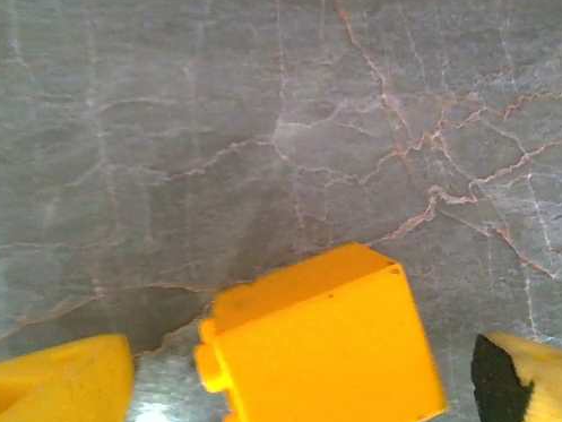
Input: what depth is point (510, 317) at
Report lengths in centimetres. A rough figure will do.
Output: The depth is 13 centimetres.
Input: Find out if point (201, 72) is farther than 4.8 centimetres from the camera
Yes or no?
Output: yes
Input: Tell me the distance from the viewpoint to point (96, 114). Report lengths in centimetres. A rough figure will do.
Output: About 11 centimetres from the camera.
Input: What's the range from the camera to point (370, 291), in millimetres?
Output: Somewhere near 85 millimetres.
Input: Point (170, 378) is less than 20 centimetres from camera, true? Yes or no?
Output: yes
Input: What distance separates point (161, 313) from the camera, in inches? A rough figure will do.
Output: About 4 inches.
